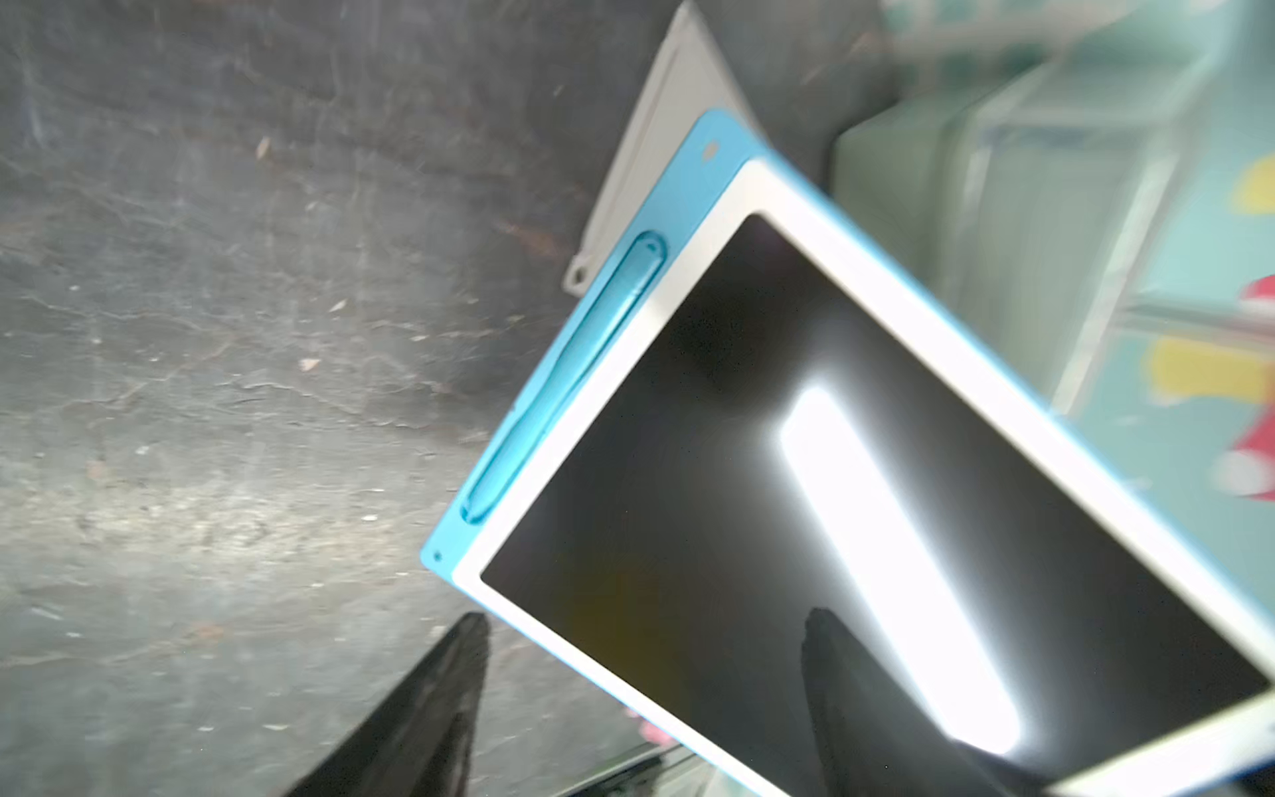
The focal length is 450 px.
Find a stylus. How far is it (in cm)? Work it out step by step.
Pixel: (626, 286)
Opposite edges: (467, 522), (659, 235)
Span in pixels = sqrt((659 - 467)^2 + (522 - 235)^2) = 345 px
Actual span ≈ 9.8 cm
Depth = focal length * actual span / span in pixels = 450 * 9.8 / 345 = 12.8 cm
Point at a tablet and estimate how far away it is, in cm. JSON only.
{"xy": [777, 510], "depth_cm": 13.8}
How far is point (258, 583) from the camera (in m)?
0.181
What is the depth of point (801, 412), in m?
0.127
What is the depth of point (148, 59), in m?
0.124
